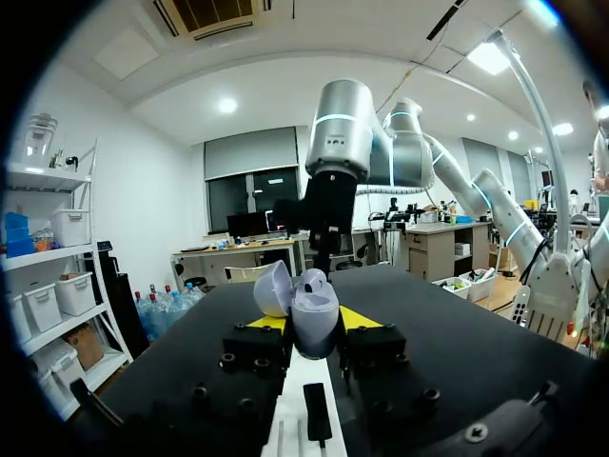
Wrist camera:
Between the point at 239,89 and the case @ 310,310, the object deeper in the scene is the point at 239,89.
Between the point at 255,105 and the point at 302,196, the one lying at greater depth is the point at 302,196.
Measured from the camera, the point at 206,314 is 42.7 centimetres away.
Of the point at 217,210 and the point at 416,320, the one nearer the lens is the point at 416,320.
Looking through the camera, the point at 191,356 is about 25.1 centimetres away.
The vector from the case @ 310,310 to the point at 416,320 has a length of 32.1 centimetres.
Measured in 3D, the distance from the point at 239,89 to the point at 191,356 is 232.2 centimetres.
